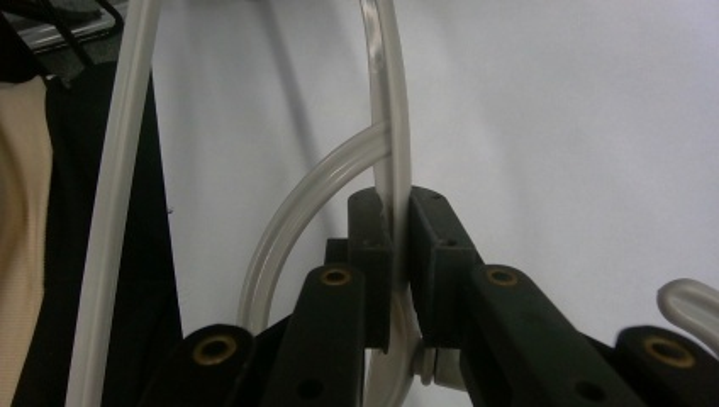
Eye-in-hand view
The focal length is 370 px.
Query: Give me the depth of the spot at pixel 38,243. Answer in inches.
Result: 8.9 inches
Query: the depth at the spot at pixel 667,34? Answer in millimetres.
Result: 227 millimetres
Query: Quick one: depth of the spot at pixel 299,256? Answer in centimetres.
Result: 20.0 centimetres
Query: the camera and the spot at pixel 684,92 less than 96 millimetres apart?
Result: no
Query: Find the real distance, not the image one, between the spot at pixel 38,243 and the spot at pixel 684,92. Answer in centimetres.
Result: 39.9 centimetres
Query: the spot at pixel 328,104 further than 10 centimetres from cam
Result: yes
